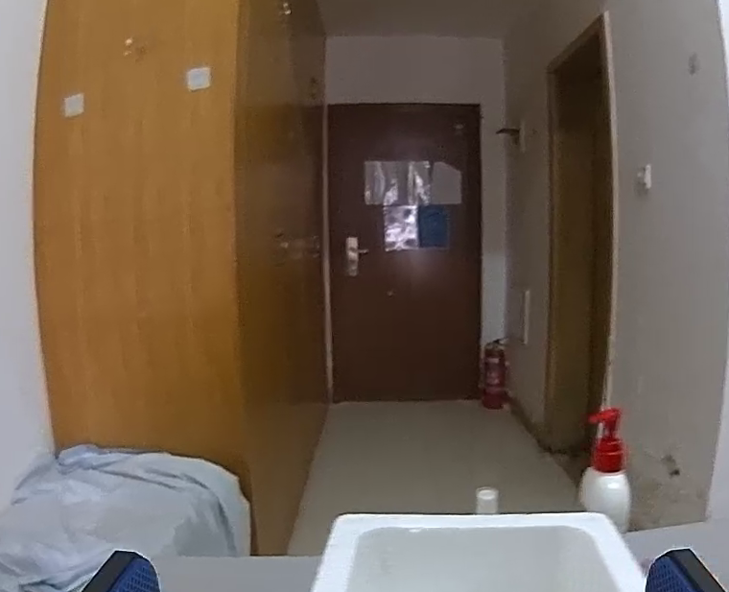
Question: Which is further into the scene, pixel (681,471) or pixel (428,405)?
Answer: pixel (428,405)

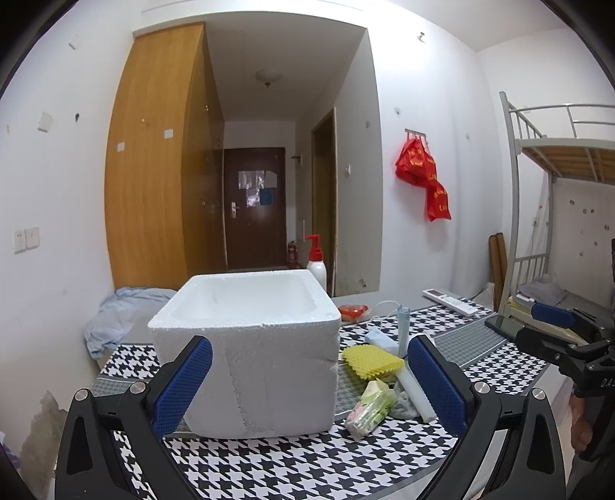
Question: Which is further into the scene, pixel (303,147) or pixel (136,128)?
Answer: pixel (303,147)

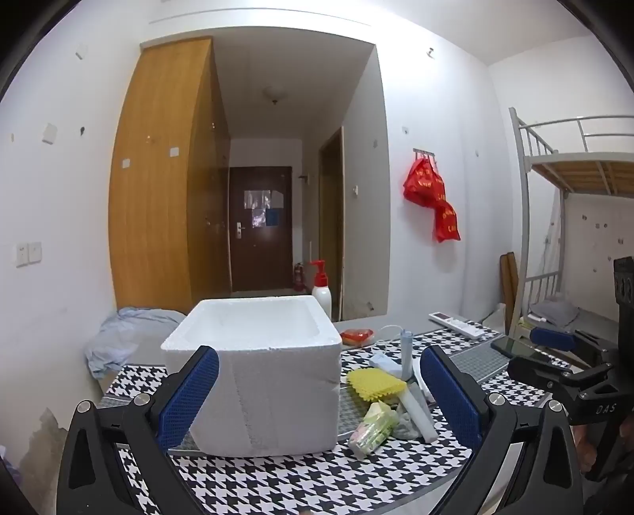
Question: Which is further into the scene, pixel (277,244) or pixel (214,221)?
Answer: pixel (277,244)

